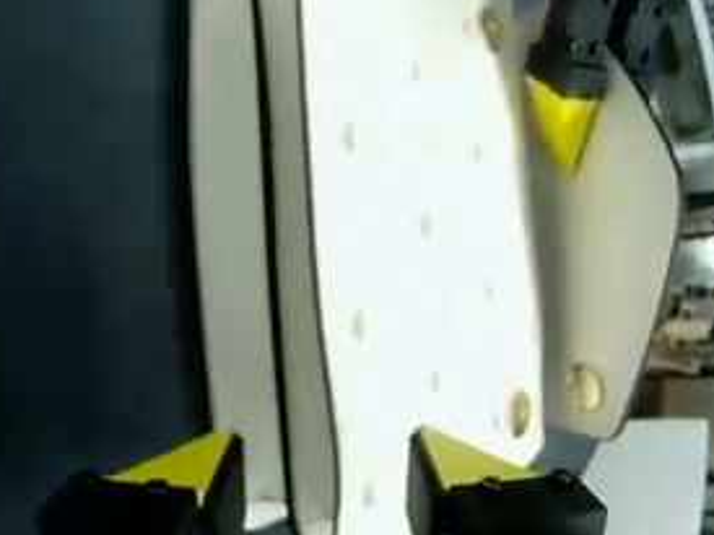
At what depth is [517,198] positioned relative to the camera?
0.701 ft

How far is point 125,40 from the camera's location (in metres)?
0.142

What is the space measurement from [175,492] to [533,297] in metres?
0.177

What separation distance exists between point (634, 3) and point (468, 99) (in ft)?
0.259

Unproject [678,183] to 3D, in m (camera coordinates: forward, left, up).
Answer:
(0.163, -0.110, 0.027)

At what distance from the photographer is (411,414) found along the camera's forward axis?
0.150 m

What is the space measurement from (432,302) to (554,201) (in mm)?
95

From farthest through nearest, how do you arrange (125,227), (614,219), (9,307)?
(614,219) → (125,227) → (9,307)

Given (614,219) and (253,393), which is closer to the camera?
(253,393)

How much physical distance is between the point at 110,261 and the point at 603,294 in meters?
0.175

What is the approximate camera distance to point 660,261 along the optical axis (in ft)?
0.572

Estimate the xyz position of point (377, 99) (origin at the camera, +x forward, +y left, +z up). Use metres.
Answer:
(0.143, -0.006, 0.045)

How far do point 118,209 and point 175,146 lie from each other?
28 millimetres

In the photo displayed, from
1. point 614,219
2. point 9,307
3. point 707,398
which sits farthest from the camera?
point 707,398

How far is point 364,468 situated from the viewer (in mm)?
132

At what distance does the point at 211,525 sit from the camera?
0.271ft

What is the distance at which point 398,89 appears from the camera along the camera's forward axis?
15.1 cm

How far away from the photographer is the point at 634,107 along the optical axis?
0.580ft

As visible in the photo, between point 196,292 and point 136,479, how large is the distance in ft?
0.273

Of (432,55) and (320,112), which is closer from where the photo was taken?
(320,112)

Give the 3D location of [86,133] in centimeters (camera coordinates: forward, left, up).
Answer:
(13.3, 7.3, 3.5)

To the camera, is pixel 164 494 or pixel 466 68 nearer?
pixel 164 494

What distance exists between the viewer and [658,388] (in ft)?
12.399
